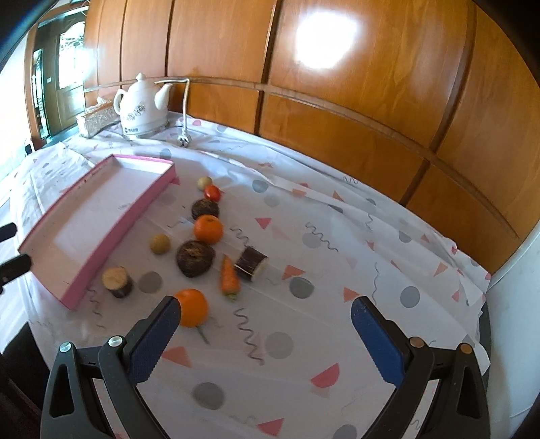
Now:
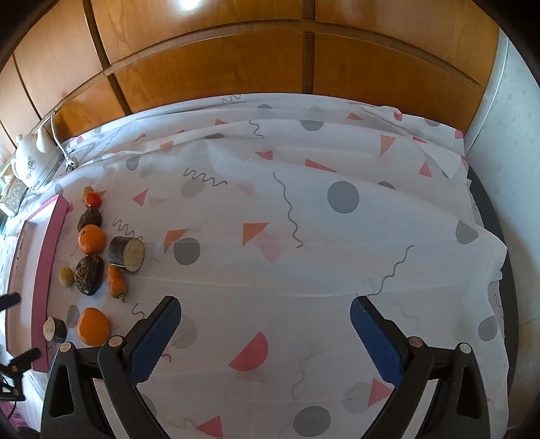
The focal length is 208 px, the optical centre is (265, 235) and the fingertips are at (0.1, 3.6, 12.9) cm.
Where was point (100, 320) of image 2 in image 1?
[201, 306]
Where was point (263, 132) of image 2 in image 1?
[372, 226]
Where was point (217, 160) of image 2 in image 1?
[336, 230]
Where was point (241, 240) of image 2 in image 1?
[342, 298]
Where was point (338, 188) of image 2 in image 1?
[410, 290]
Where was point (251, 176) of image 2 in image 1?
[357, 255]
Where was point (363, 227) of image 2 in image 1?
[413, 319]
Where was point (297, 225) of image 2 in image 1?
[376, 303]
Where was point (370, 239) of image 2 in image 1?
[413, 328]
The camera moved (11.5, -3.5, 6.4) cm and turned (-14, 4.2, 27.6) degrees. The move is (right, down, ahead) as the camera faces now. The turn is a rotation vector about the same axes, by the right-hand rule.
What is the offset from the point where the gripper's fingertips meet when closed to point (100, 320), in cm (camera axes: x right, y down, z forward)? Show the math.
Match in image 1: (201, 306)
Lens distortion: too large to triangulate
Depth ≈ 14.0 cm
Right of the camera ≈ -15.9 cm
Down from the camera ≈ 8.2 cm
From the fingertips = (right, down, depth) − fingertips = (-15.9, 8.2, 14.0) − (0.1, 3.6, 12.9) = (-16.0, 4.6, 1.1) cm
If I closed now, would that point be between the fingertips? no
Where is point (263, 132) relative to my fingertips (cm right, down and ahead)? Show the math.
Match in image 1: (372, 226)
Lens distortion: too large to triangulate
Depth ≈ 24.2 cm
Right of the camera ≈ -0.2 cm
Down from the camera ≈ -13.1 cm
From the fingertips = (right, down, depth) − fingertips = (-0.2, -13.1, 24.2) − (0.1, 3.6, 12.9) = (-0.3, -16.7, 11.3) cm
If I closed now, would that point be between the fingertips? no
